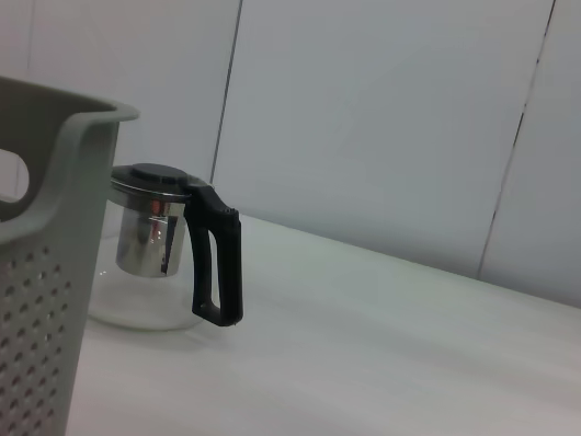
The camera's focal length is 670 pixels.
(1) nearer the camera? point <411, 113> or point <261, 343>
Solution: Going with point <261, 343>.
(2) nearer the camera? point <338, 329> or point <94, 332>
Solution: Going with point <94, 332>.
(3) nearer the camera? point <200, 271> or point <556, 180>
Solution: Going with point <200, 271>.
(4) distance from camera to point <456, 99> (inches)?
Solution: Its depth is about 33.9 inches.
(5) How far would I have to move to get from point <411, 113> to point <338, 329> in a straight line (inches)?
Solution: Estimated: 14.6 inches.
